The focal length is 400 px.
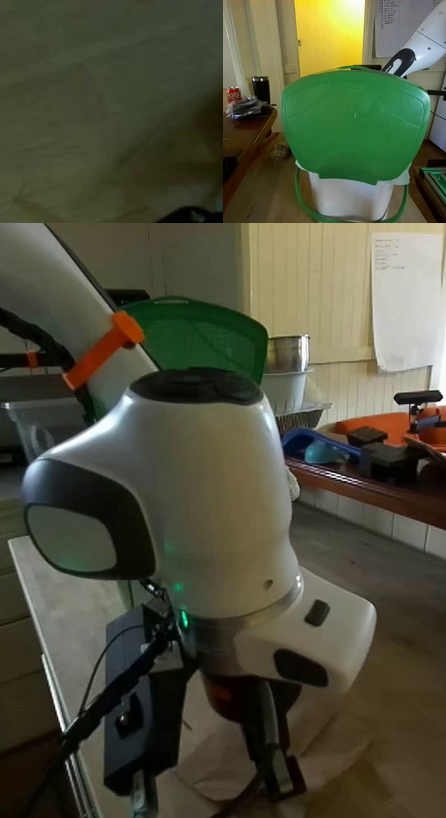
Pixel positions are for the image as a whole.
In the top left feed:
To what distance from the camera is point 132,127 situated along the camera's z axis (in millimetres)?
159

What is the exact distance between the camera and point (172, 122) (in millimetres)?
156

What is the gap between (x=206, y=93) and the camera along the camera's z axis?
0.151 m

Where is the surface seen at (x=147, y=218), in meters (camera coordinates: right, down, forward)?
(0.016, 0.048, 0.176)

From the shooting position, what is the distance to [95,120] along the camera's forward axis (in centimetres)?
15.9

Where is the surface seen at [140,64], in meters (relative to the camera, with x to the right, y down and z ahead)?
(0.011, -0.017, 0.148)

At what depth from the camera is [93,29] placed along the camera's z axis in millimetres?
145

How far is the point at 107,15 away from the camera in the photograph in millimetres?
143

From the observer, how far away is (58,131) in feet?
0.530

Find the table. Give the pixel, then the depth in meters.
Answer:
(17, 84), 0.155 meters

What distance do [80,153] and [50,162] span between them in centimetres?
1.3

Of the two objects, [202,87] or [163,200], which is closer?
[202,87]

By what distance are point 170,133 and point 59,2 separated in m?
0.062

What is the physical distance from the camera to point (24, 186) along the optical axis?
17.3 centimetres

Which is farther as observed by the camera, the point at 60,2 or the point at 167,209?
the point at 167,209

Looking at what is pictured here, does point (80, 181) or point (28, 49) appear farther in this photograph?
point (80, 181)

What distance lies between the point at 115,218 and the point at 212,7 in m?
0.098

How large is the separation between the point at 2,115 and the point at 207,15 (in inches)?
3.32
